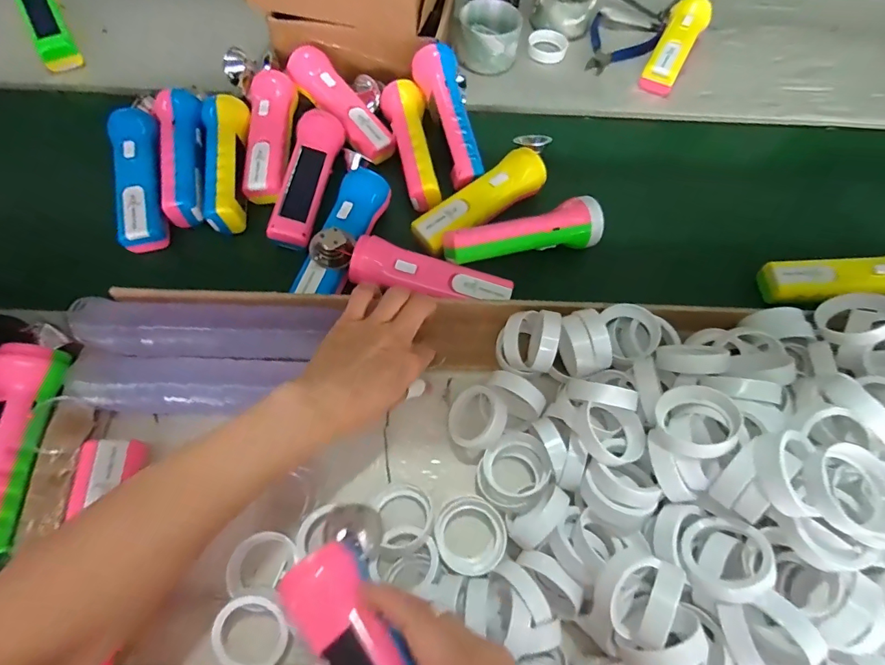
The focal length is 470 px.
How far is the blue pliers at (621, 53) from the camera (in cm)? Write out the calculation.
Edge pixels: (588, 33), (662, 33)
Actual size across the line of sight ≈ 10.1 cm
Size in pixels = 662 − 588 = 74 px
Depth = focal length × actual size / size in pixels = 470 × 10.1 / 74 = 64.1 cm
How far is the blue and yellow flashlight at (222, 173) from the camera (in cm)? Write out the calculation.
Edge pixels: (225, 93), (225, 234)
Actual size across the line of sight ≈ 15.1 cm
Size in pixels = 234 − 93 = 141 px
Depth = focal length × actual size / size in pixels = 470 × 15.1 / 141 = 50.3 cm
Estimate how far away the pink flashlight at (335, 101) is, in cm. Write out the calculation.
Edge pixels: (294, 50), (386, 159)
Actual size across the line of sight ≈ 16.6 cm
Size in pixels = √((386 − 294)² + (159 − 50)²) = 143 px
Depth = focal length × actual size / size in pixels = 470 × 16.6 / 143 = 54.6 cm
